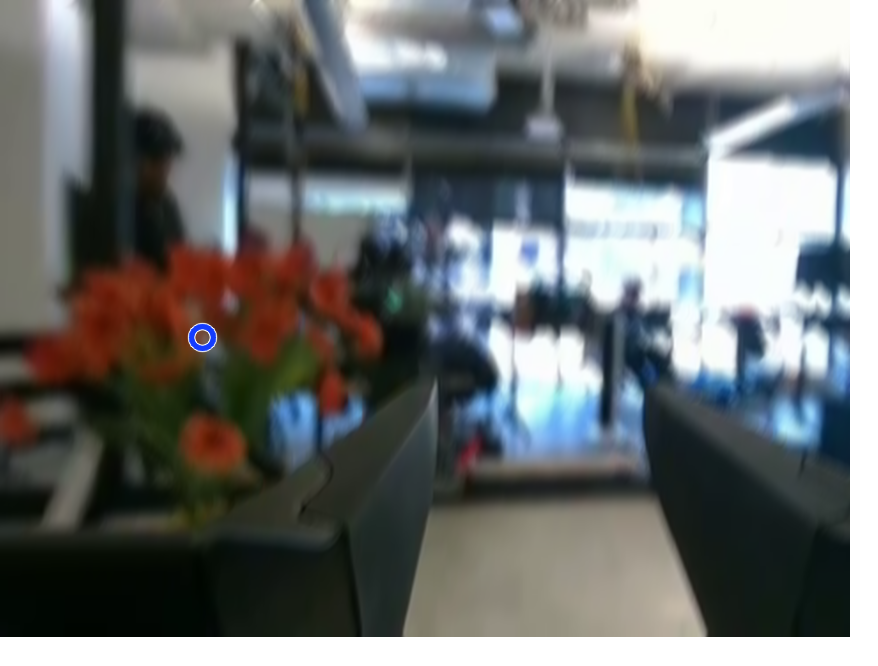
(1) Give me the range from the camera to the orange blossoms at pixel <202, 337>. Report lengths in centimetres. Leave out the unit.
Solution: 41.1
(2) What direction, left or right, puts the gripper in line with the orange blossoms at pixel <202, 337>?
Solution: left
